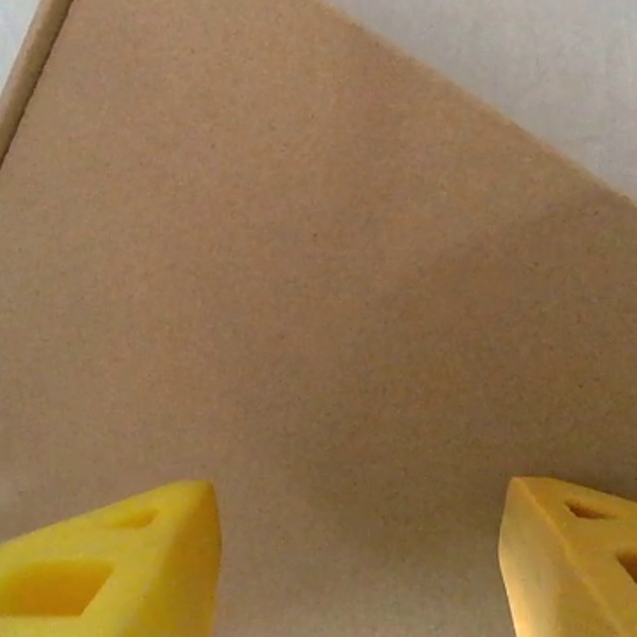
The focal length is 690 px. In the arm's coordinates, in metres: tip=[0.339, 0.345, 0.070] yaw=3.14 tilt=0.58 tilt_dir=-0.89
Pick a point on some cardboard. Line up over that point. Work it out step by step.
Cardboard: at (247, 256)
Going straight down, the gripper lands at: (391, 489)
Error right in the picture ≈ -0.024 m
Error up in the picture ≈ 0.035 m
Picture right, in the arm's axes = (cos(yaw), sin(yaw)) = (cos(3.14), sin(3.14)) = (-1.000, 0.002)
Picture up, in the arm's axes = (-sin(yaw), cos(yaw)) = (-0.002, -1.000)
Move = error right × picture right + error up × picture up = -0.024 × (-1.000, 0.002) + 0.035 × (-0.002, -1.000) = (0.024, -0.035) m
New position = tip + move = (0.339, 0.345) + (0.024, -0.035) = (0.363, 0.310) m
Distance to move = √(0.024² + (-0.035)²) = 0.042 m
Lined up before the move (within 0.02 m)? 0.042 ≥ 0.02, so no
